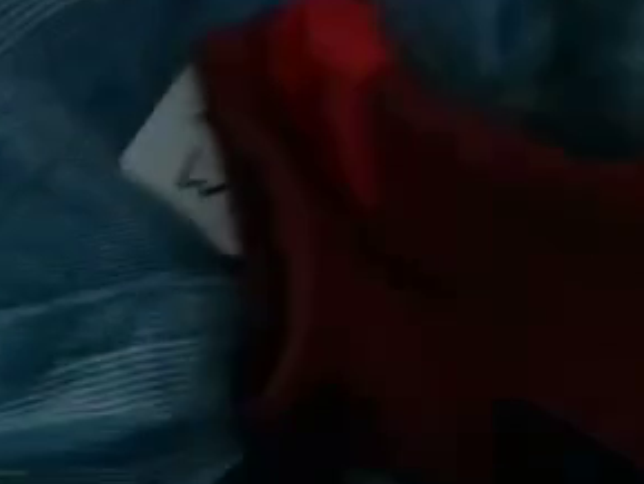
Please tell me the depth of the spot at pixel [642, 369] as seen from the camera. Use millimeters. 110 millimeters.
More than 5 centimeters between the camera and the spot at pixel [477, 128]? Yes
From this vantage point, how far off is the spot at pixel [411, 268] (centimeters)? It's 11.8 centimeters away.
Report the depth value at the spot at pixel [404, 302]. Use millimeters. That's 115 millimeters.
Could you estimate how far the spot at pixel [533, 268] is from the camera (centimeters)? 11.4 centimeters.
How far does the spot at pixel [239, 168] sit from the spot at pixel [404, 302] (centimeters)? It's about 3.4 centimeters.
